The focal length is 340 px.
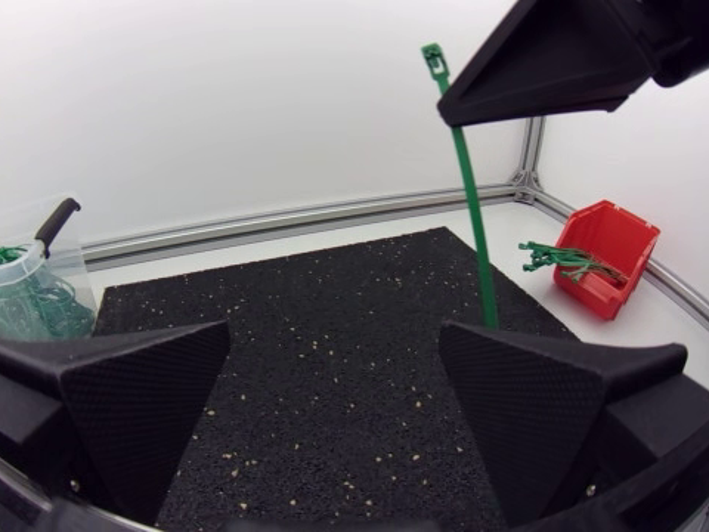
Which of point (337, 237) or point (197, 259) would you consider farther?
point (337, 237)

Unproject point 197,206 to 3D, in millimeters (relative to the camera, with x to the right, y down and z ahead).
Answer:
(-278, -104, 541)

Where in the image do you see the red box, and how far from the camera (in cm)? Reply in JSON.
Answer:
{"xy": [601, 254], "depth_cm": 55.6}

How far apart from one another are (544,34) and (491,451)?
0.118 meters

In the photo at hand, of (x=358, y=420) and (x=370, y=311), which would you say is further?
(x=370, y=311)

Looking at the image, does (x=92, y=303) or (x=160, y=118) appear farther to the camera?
(x=160, y=118)

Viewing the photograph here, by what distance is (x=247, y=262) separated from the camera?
20.44 inches

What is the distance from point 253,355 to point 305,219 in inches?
12.18

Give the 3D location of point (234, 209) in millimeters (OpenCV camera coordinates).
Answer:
(-218, -102, 574)

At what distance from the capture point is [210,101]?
0.458m

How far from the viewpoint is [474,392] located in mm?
83

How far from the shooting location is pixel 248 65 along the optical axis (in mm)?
451

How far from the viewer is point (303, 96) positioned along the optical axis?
0.518m

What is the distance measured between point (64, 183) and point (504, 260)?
2.603ft

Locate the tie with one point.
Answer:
[474, 222]

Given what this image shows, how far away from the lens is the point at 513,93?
0.085 meters

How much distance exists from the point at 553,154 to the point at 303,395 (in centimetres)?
81.7

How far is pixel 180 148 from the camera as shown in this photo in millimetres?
477

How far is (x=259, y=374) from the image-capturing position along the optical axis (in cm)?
32.4
